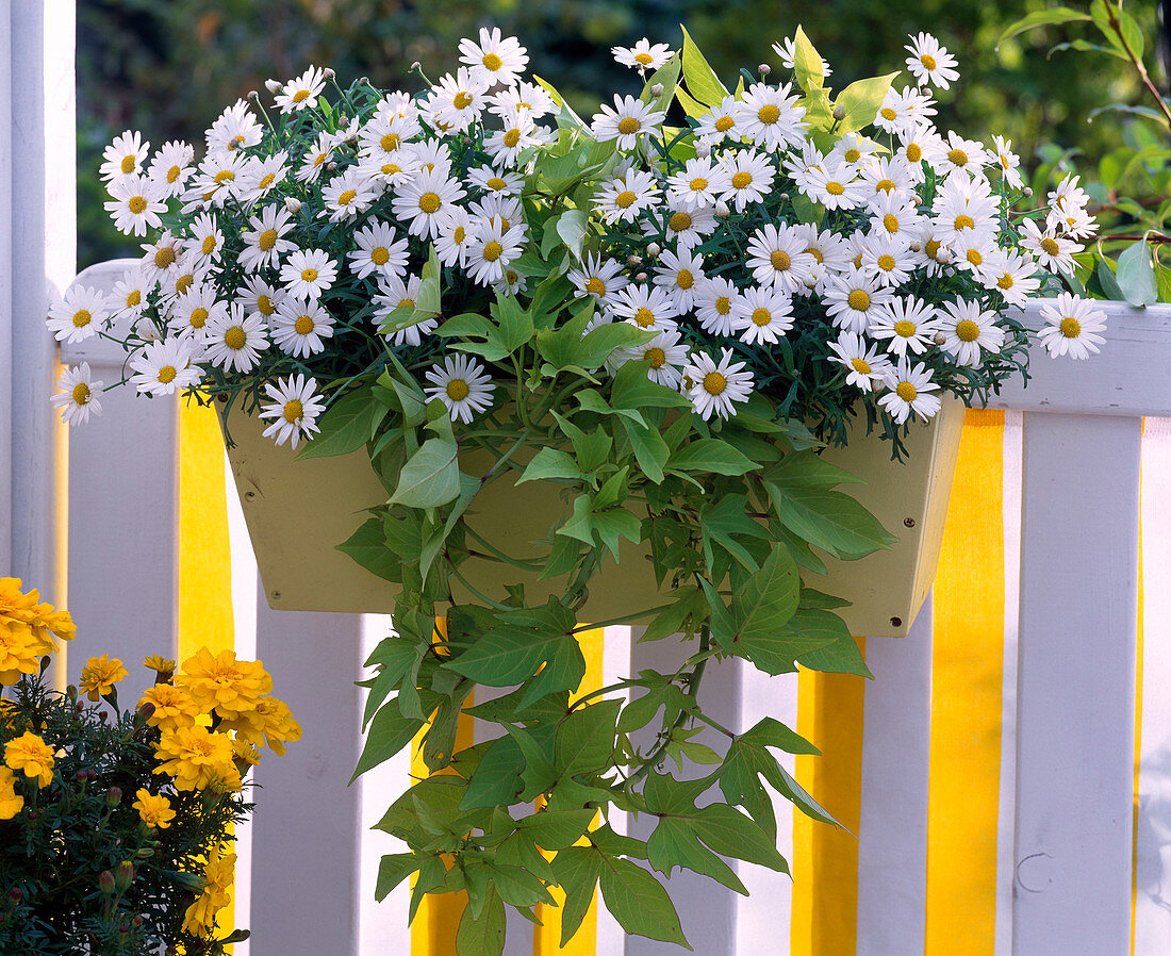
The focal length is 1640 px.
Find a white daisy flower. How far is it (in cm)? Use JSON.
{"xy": [292, 409], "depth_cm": 108.2}
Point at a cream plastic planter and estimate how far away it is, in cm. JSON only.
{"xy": [526, 517], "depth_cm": 118.3}
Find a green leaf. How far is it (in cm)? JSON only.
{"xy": [1042, 20], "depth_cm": 146.6}
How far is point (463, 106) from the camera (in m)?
1.133
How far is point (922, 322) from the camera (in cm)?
107.3
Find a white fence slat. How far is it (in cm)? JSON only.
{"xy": [1074, 687], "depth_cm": 132.5}
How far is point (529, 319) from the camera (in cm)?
105.0
